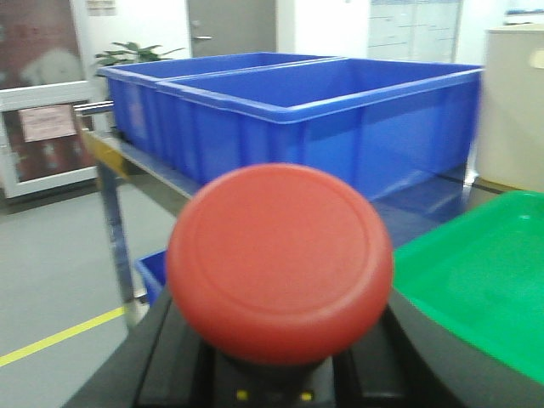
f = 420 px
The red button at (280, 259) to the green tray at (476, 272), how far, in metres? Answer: 0.426
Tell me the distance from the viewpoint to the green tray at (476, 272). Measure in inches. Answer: 17.2
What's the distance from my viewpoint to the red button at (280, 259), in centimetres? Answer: 7.4
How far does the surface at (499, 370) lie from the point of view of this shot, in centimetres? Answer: 7.2
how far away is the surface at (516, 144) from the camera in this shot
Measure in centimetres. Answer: 60.6
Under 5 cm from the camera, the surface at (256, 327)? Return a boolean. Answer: false
